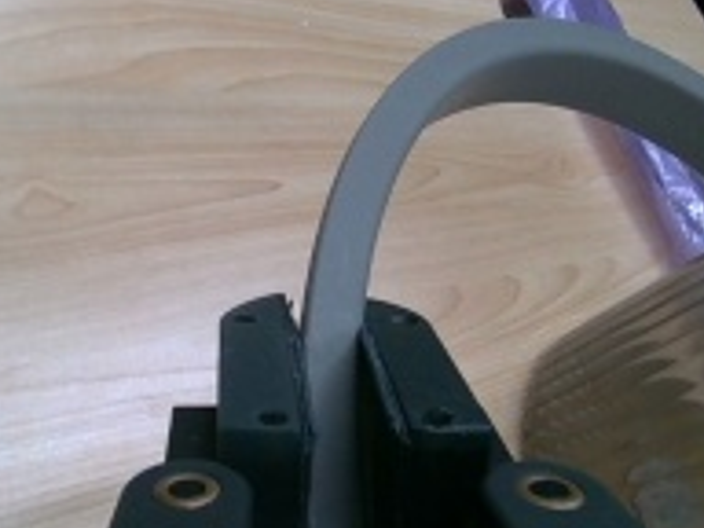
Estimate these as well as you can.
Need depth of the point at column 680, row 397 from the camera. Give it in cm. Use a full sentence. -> Relative to the camera, the point at column 680, row 397 sits at a depth of 29.0 centimeters.
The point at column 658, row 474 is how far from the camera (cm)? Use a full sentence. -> From the viewpoint of this photo, the point at column 658, row 474 is 28.7 centimeters away.
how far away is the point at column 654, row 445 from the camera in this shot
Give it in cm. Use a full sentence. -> The distance between the camera and the point at column 654, row 445 comes out to 29.1 centimeters.
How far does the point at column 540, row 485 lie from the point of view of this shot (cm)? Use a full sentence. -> Seen from the camera, the point at column 540, row 485 lies at a depth of 7.4 centimeters.
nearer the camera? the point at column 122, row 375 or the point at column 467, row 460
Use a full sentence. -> When the point at column 122, row 375 and the point at column 467, row 460 are compared by distance to the camera, the closer is the point at column 467, row 460.
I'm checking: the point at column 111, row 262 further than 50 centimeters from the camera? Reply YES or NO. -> NO
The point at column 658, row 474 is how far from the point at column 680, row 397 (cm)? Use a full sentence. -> The segment joining the point at column 680, row 397 and the point at column 658, row 474 has a length of 2.8 centimeters.
